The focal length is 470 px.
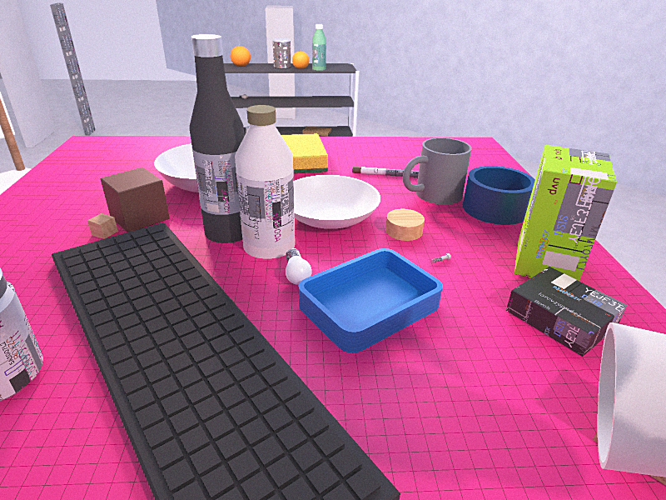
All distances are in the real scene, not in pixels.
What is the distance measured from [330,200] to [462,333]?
0.298 m

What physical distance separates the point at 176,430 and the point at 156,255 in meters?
0.240

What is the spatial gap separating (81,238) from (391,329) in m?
0.403

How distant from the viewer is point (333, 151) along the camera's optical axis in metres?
0.853

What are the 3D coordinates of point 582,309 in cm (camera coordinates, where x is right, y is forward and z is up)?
(23.7, 44.3, -5.6)

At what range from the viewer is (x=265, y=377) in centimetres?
37.8

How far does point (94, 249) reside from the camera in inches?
20.88

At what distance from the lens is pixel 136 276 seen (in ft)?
1.623

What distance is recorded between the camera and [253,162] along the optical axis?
1.610 ft

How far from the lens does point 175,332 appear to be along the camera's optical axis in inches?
16.68

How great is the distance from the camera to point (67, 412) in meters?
0.366

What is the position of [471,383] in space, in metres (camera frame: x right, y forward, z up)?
(0.119, 0.400, -0.114)

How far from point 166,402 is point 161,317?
10.4 cm

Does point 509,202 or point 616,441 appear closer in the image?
point 616,441

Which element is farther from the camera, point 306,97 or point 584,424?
point 306,97

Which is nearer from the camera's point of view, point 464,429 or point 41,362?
point 464,429

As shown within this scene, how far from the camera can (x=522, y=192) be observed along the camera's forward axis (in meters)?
0.612
